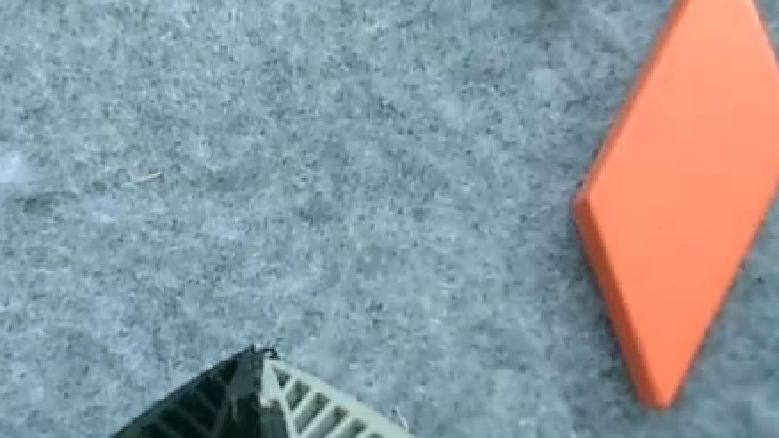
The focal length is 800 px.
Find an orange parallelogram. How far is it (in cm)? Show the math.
Position in the image: (674, 194)
Opposite edges: (611, 134), (765, 210)
Size in pixels = sqrt((765 - 611)^2 + (210 - 134)^2) = 172 px
Physical size: about 2.6 cm
Distance from the camera = focal length * physical size / size in pixels = 800 * 2.6 / 172 = 12.1 cm
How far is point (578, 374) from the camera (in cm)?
13.1
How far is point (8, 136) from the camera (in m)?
0.140
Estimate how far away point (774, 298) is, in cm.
13.0
